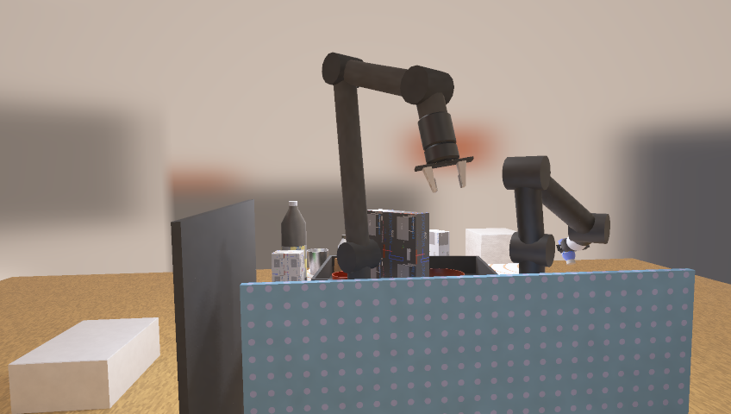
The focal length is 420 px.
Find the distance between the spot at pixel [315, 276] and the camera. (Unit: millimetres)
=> Looks like 1354 millimeters.
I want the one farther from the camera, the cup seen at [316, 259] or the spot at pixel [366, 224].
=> The cup seen at [316, 259], by depth.
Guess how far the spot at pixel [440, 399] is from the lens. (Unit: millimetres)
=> I'd say 961 millimeters.
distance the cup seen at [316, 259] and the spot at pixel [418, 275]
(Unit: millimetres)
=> That's roughly 674 millimeters.
